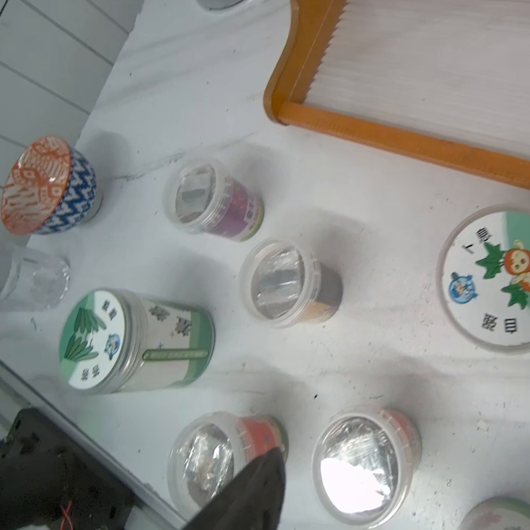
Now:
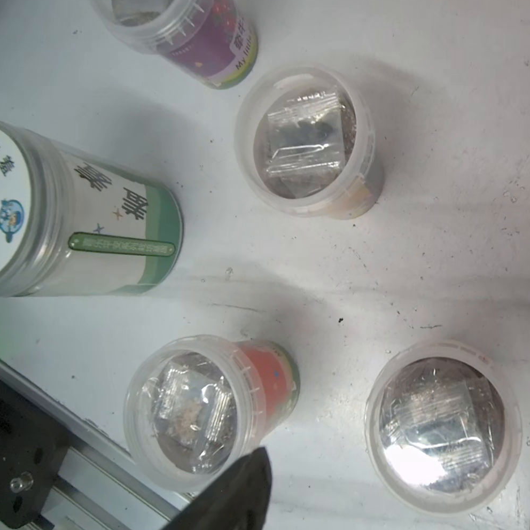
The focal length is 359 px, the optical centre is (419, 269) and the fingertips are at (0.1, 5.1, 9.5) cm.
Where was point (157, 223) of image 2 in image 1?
[197, 336]
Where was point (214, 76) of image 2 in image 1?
[235, 236]
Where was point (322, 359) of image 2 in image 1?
[303, 427]
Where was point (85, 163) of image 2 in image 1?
[155, 304]
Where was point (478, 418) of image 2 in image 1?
[381, 457]
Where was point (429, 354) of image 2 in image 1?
[350, 414]
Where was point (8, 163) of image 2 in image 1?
[114, 312]
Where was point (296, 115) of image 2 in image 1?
[274, 266]
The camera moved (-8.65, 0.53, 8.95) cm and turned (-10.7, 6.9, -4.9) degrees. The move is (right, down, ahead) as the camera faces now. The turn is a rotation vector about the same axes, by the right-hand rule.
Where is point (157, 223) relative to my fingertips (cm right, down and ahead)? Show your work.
In image 1: (197, 336)
Lens distortion: small, but non-square pixels can throw off triangulation
Estimated depth ≈ 23.3 cm
Right of the camera ≈ -17.0 cm
Down from the camera ≈ -2.8 cm
From the fingertips = (right, down, depth) - fingertips = (-17.0, -2.8, 23.3) - (0.1, 5.1, 9.5) = (-17.1, -7.9, 13.8) cm
Between the fingers? no
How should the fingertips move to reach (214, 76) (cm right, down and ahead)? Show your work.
In image 1: (235, 236)
Lens distortion: small, but non-square pixels can throw off triangulation
Estimated depth ≈ 23.5 cm
Right of the camera ≈ -13.4 cm
Down from the camera ≈ -11.8 cm
From the fingertips = (right, down, depth) - fingertips = (-13.4, -11.8, 23.5) - (0.1, 5.1, 9.5) = (-13.5, -16.9, 14.0) cm
Between the fingers? no
